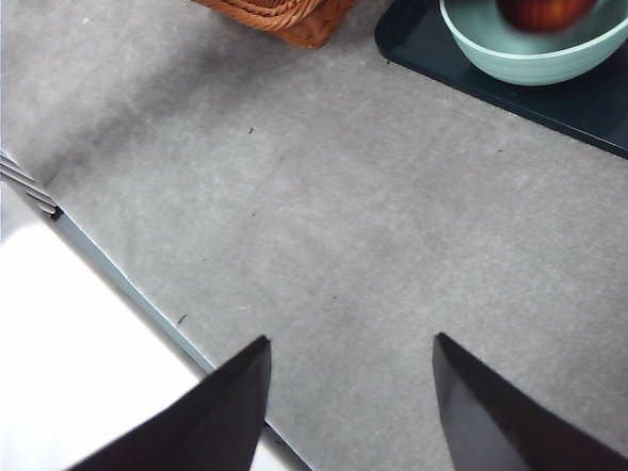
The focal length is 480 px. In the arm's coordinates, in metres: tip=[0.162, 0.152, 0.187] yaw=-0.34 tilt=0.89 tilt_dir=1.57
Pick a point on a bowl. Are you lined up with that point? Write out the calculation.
Bowl: pixel (554, 55)
Going straight down, the gripper lands at: (462, 417)
Gap right in the image ≈ 0.076 m
Gap up in the image ≈ 0.179 m
Image right, in the arm's axes = (cos(yaw), sin(yaw)) = (cos(-0.34), sin(-0.34)) = (0.943, -0.333)
Image up, in the arm's axes = (-sin(yaw), cos(yaw)) = (0.333, 0.943)
Move = gap right * image right + gap up * image up = 0.076 * (0.943, -0.333) + 0.179 * (0.333, 0.943) = (0.131, 0.143) m
Target = tip + move = (0.162, 0.152) + (0.131, 0.143) = (0.293, 0.295) m
Length of the move = sqrt(0.131^2 + 0.143^2) = 0.194 m
Lined up (within 0.02 m)? 0.194 >= 0.02, so no
